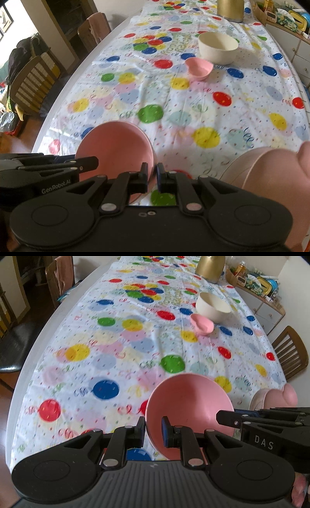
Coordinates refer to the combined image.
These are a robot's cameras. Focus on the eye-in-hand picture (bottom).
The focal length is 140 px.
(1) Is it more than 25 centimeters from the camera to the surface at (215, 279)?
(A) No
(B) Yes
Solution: B
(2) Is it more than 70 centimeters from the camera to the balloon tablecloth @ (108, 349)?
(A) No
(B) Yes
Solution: A
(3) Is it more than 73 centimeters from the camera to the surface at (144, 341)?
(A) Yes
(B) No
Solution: B
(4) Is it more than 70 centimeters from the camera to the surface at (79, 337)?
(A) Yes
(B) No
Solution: B
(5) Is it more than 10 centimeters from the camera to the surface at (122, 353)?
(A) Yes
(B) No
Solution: A
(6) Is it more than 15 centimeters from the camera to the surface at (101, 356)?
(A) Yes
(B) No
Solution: A
